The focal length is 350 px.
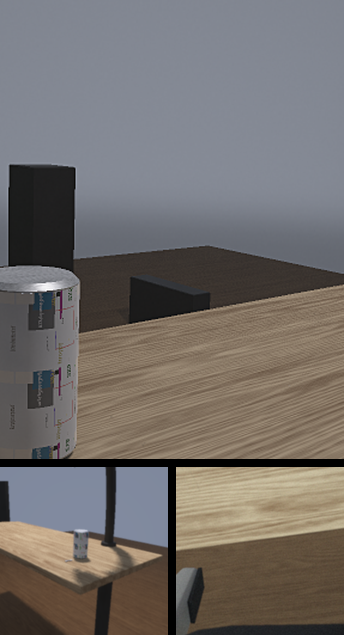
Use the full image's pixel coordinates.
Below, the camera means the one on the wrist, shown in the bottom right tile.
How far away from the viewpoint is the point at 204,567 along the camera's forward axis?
5.362 ft

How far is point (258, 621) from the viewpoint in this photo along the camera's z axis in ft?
5.886

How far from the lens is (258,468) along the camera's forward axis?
0.510 m

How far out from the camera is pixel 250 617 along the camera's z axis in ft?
5.846

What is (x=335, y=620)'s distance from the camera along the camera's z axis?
177.9 cm
